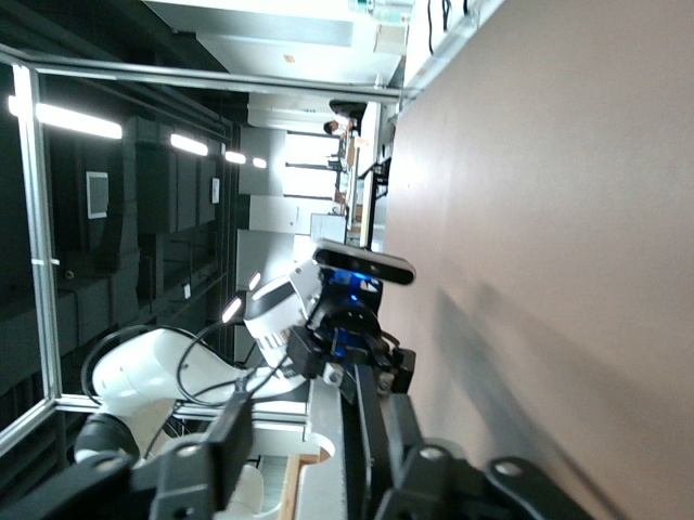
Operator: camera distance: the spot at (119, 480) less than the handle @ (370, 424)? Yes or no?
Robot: yes
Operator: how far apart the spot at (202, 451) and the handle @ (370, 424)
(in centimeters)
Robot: 9.0
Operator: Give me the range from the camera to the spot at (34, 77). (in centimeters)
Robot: 138.0
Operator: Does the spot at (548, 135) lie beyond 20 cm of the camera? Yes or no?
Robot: yes
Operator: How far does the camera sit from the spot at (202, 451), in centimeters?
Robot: 11.9
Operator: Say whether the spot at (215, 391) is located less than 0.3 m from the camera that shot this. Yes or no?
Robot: no
